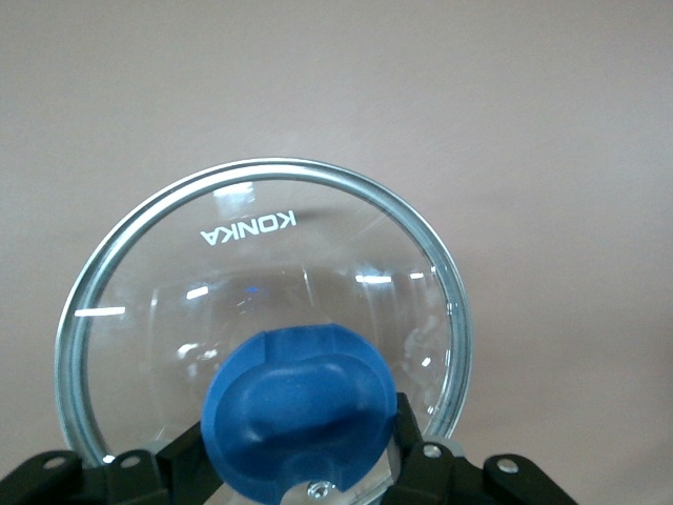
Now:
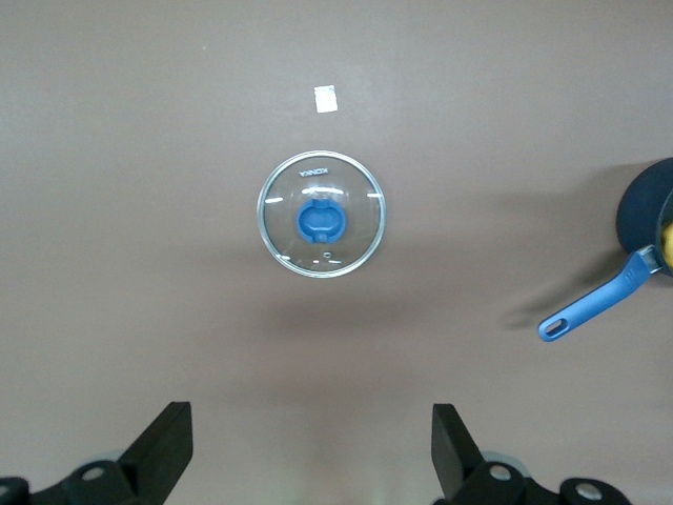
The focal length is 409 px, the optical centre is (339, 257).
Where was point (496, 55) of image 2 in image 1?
[537, 106]
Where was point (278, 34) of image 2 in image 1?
[136, 86]
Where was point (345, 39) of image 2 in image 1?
[263, 90]
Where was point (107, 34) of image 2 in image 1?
out of view
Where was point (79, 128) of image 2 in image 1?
out of view
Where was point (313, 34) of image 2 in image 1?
[204, 83]
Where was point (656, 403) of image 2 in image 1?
out of view
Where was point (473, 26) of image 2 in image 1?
[492, 60]
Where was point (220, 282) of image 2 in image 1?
out of view
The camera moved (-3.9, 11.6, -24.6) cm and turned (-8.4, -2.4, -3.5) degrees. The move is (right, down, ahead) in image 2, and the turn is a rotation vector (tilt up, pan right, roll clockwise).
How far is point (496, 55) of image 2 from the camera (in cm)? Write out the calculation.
Match in image 1: (537, 106)
Lens distortion: small
Corrected for the turn = (537, 106) rotated by (8.4, 2.4, 3.5) degrees = (585, 43)
Shift in x = 585 - 496 = 89 px
Pixels from centre = 585 - 339 = 246 px
Depth = (focal length * move right - pixels from centre * move ahead) / shift = (409 * (-3.9) - 246 * (-24.6)) / 89 = (-1595.1 - (-6051.6)) / 89 = 4456.5 / 89 = 50.1 cm
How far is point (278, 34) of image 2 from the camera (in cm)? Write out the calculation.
Match in image 1: (136, 86)
Lens distortion: small
Corrected for the turn = (136, 86) rotated by (8.4, 2.4, 3.5) degrees = (155, 2)
Shift in x = 155 - 278 = -123 px
Pixels from centre = 155 - 339 = -184 px
Depth = (focal length * move right - pixels from centre * move ahead) / shift = (409 * (-3.9) - (-184) * (-24.6)) / (-123) = (-1595.1 - 4526.4) / (-123) = -6121.5 / (-123) = 49.8 cm
